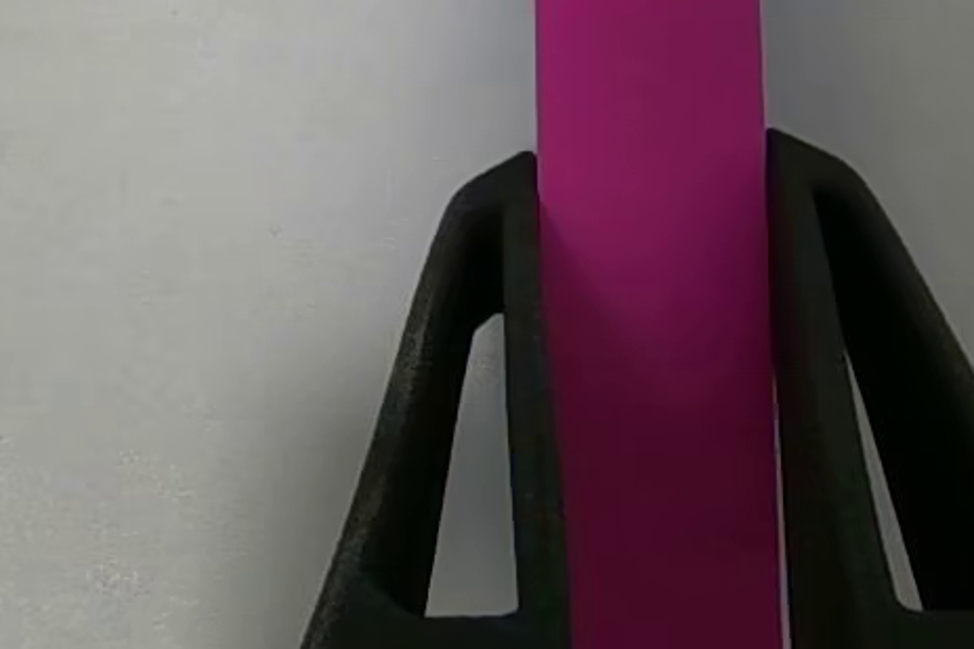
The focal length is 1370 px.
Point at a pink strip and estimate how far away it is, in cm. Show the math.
Location: (645, 5)
Endpoints: (542, 230), (764, 223)
Size in the image = √((764 − 542)² + (230 − 223)²) = 222 px
Real size ≈ 1.9 cm
Distance from the camera = focal length × real size / size in the image = 1370 × 1.9 / 222 = 11.7 cm
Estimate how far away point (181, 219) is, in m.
0.139
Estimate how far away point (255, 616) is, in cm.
13.2
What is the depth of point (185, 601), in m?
0.133
